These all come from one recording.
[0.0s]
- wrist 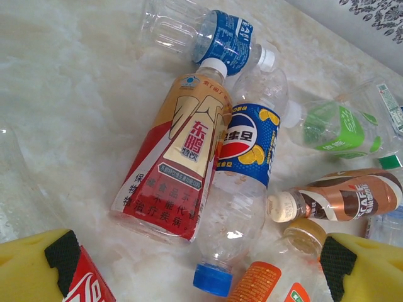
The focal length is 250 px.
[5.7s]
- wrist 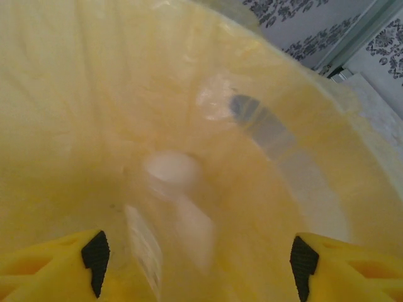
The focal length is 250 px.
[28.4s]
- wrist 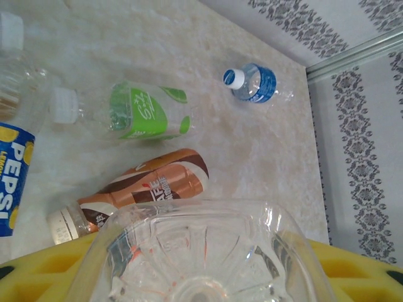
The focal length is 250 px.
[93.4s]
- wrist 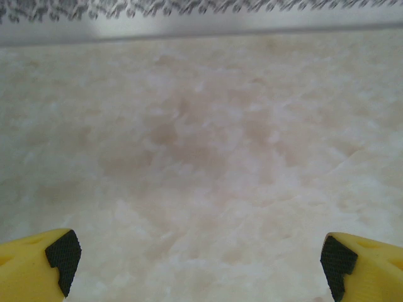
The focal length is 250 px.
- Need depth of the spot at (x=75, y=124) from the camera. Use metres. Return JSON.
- {"value_m": 0.347}
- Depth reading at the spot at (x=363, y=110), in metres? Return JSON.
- {"value_m": 0.382}
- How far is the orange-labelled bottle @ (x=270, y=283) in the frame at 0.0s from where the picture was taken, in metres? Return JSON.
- {"value_m": 0.202}
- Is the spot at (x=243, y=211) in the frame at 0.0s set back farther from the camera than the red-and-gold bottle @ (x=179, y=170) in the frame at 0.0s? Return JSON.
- {"value": true}
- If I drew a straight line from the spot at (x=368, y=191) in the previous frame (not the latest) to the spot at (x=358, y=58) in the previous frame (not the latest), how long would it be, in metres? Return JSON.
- {"value_m": 0.337}
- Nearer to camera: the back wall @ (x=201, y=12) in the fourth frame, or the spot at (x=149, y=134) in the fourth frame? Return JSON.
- {"value": "spot at (x=149, y=134) in the fourth frame"}
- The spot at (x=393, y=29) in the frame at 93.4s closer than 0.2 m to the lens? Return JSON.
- {"value": false}
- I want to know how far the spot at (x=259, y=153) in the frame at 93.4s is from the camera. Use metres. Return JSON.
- {"value_m": 0.338}
